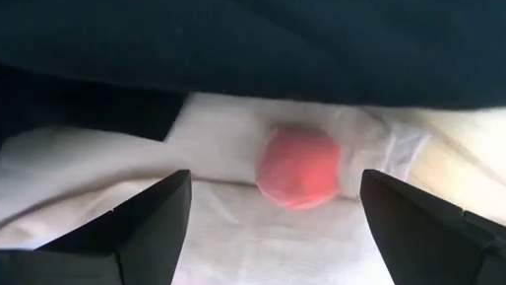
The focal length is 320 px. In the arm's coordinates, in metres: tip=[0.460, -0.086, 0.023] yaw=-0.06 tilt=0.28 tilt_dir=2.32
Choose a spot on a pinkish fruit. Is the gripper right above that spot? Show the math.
Pinkish fruit: pixel (300, 165)
Where the gripper would land: (284, 178)
Error right in the picture ≈ 0.005 m
Error up in the picture ≈ 0.005 m
Picture right, in the arm's axes = (cos(yaw), sin(yaw)) = (cos(-0.06), sin(-0.06)) = (0.998, -0.060)
Picture up, in the arm's axes = (-sin(yaw), cos(yaw)) = (0.060, 0.998)
Move = error right × picture right + error up × picture up = 0.005 × (0.998, -0.060) + 0.005 × (0.060, 0.998) = (0.005, 0.005) m
Goal = tip + move = (0.460, -0.086) + (0.005, 0.005) = (0.465, -0.081) m
Distance to move = √(0.005² + 0.005²) = 0.007 m
Lined up (within 0.02 m)? 0.007 < 0.02, so yes
